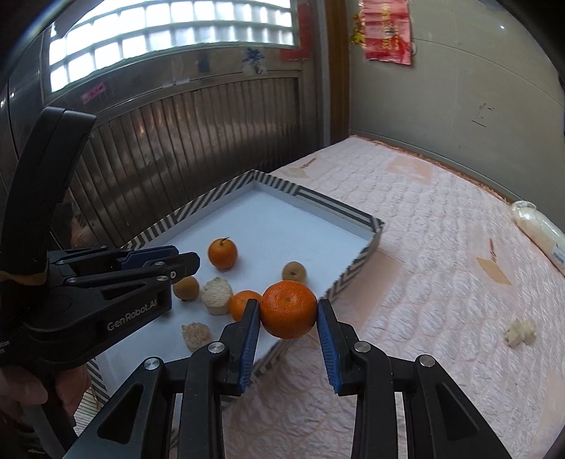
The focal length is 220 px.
Judging by eye, the spot at (343, 131) is 27.4 inches from the camera.
Out of the spot at (409, 98) and the spot at (376, 375), closest to the camera is the spot at (376, 375).
Between the spot at (189, 224) and the spot at (459, 337), the object deeper in the scene is the spot at (189, 224).
Depth comparison of the spot at (111, 234) and the spot at (256, 411): the farther is the spot at (111, 234).
